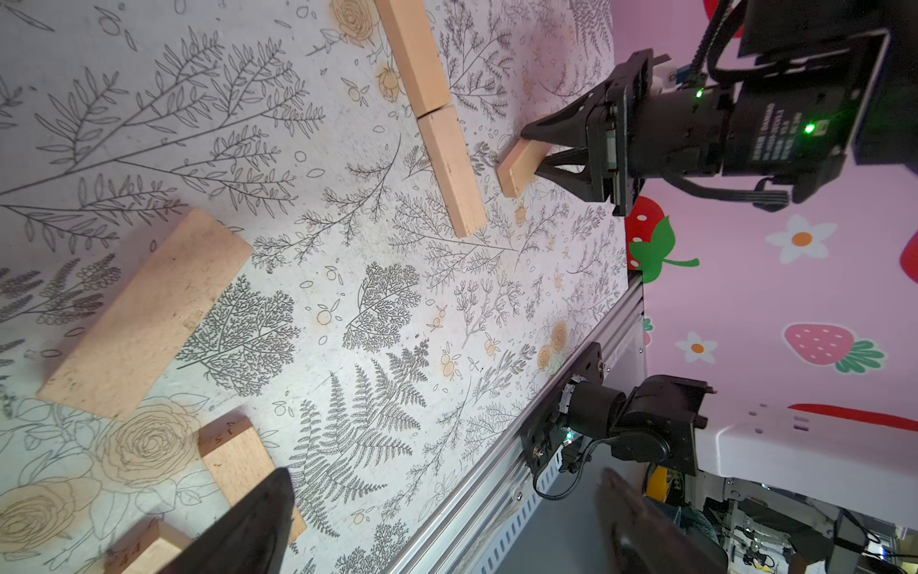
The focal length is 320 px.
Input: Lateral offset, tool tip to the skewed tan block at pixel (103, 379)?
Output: 14.3 centimeters left
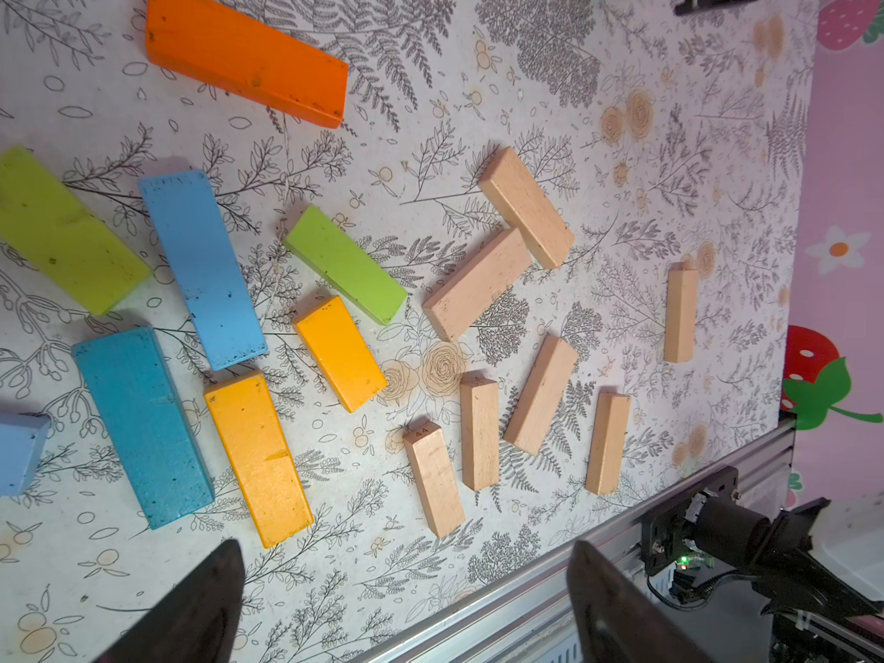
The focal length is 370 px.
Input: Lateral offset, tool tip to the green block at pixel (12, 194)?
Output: 15.6 centimeters left
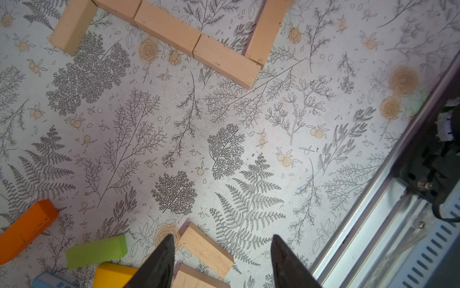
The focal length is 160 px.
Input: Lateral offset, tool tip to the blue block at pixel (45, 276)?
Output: 24.4 centimeters left
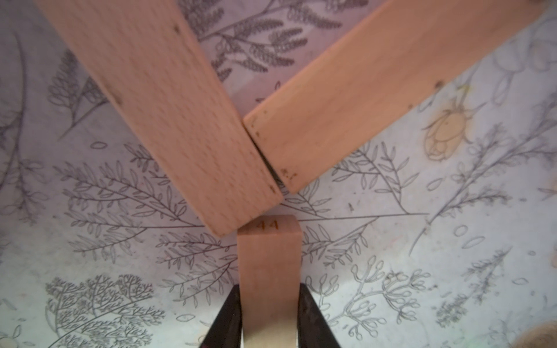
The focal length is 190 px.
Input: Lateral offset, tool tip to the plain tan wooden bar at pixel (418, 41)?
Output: 4.4 centimeters right
